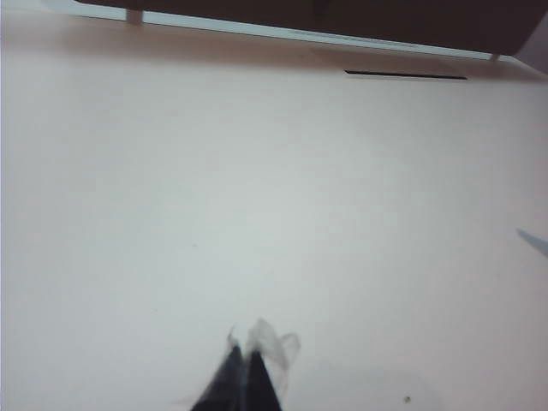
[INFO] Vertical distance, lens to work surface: 21.1 cm
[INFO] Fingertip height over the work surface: 12.2 cm
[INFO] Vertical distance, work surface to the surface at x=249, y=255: 0.0 cm
